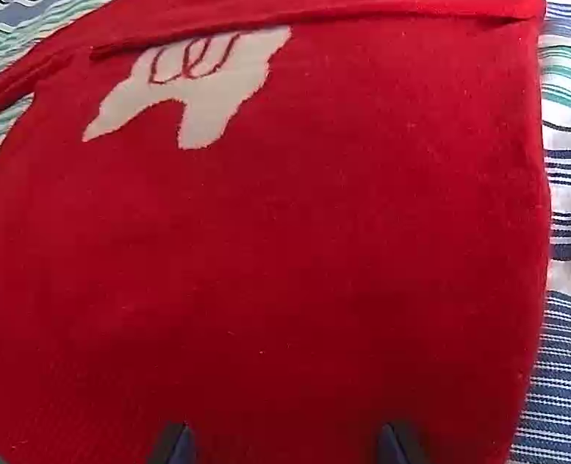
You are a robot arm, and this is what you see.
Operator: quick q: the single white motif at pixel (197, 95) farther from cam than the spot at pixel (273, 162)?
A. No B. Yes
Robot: B. Yes
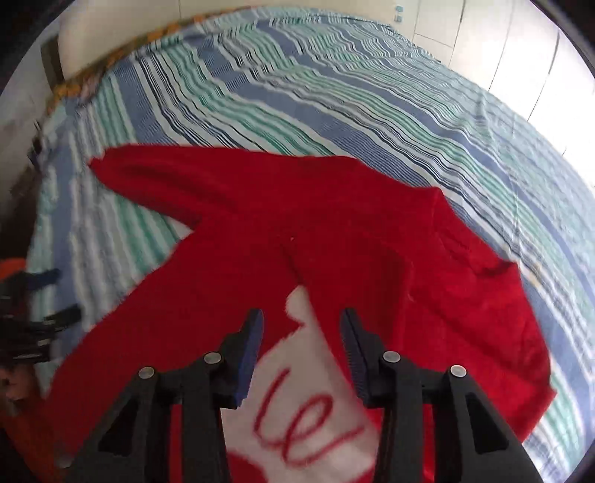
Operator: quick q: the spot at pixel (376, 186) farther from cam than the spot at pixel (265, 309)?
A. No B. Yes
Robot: B. Yes
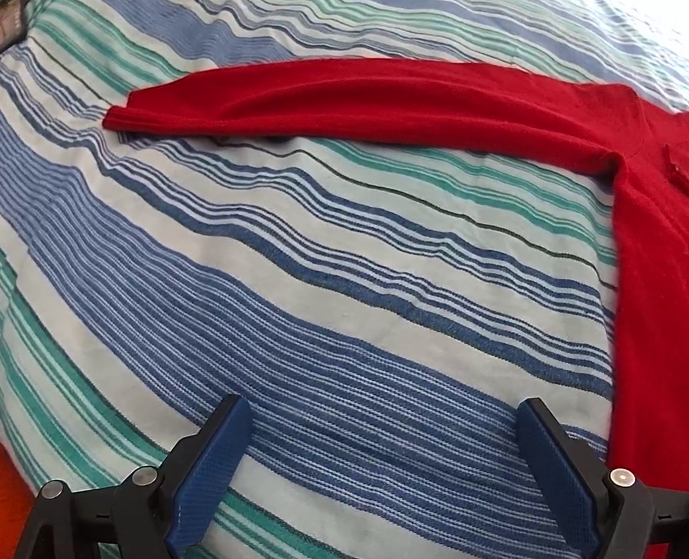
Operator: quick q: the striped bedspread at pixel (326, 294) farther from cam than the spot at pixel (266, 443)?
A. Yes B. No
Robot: A. Yes
